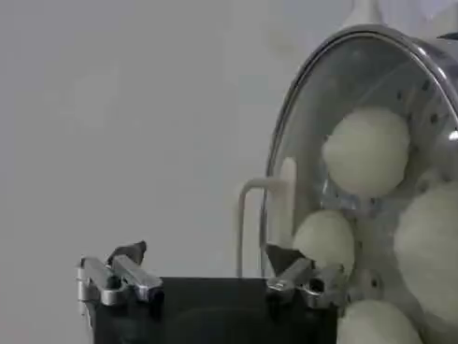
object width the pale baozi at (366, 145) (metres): 0.062
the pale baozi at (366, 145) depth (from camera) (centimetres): 23.8
